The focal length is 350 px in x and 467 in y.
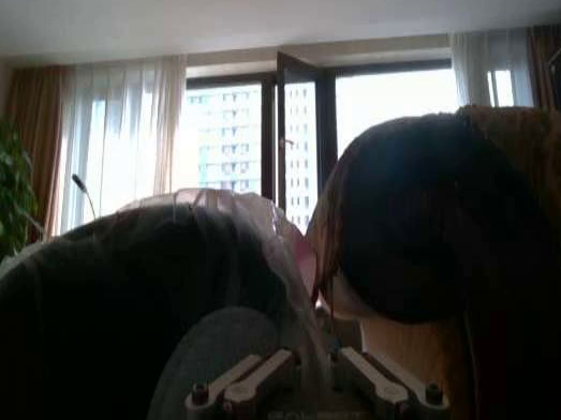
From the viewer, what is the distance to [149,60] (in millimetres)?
3397

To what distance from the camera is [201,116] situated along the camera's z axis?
3569 millimetres

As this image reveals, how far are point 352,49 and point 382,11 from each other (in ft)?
1.44

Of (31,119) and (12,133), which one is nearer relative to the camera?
(12,133)

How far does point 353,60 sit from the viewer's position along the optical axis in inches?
131.93

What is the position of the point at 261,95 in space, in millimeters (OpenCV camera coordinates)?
(-191, -850, 3524)

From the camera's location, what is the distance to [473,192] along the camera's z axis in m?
0.44

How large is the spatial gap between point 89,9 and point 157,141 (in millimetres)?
928

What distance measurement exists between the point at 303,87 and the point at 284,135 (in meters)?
0.51

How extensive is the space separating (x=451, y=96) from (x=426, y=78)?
263 mm

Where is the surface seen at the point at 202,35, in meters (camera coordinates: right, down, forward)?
(-0.673, -1.123, 3.066)

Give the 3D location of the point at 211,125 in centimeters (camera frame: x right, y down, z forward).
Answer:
(-68.5, -62.8, 353.4)

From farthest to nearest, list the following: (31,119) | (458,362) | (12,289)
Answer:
1. (31,119)
2. (458,362)
3. (12,289)

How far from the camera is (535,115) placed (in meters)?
1.05

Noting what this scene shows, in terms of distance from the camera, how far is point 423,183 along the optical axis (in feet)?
1.46

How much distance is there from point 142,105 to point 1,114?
126.1 centimetres

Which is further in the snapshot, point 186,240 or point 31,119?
point 31,119

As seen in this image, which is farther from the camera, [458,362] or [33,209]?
[33,209]

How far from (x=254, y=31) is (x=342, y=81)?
0.97 m

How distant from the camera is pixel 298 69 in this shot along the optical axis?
10.956ft

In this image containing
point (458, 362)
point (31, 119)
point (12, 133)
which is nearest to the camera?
point (458, 362)

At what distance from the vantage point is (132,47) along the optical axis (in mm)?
3208

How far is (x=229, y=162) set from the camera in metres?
3.44
